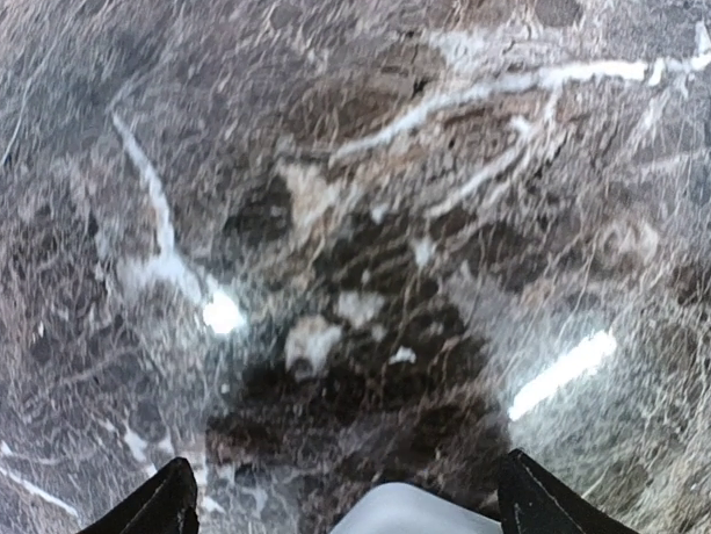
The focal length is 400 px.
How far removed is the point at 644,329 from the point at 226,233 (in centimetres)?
11.5

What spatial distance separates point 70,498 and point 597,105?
21.7cm

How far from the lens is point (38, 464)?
106 millimetres

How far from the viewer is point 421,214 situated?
90mm

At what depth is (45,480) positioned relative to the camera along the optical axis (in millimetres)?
106

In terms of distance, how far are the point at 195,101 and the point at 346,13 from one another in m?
0.044

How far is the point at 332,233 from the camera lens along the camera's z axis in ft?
0.301

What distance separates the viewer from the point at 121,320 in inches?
3.81

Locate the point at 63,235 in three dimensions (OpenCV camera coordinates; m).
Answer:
(-0.086, -0.010, 0.095)

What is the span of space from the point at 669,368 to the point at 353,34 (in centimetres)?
12.8

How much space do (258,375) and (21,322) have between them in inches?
3.44

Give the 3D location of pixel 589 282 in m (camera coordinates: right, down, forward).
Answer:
(0.060, 0.004, 0.090)

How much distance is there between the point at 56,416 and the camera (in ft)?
0.335

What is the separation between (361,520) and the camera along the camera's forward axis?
9.7cm

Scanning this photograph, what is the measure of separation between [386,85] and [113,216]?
79 mm

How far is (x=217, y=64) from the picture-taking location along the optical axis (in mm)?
89

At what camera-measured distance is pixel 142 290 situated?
96 mm

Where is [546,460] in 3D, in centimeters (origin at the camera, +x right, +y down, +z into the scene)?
(5.5, 5.4, 9.5)
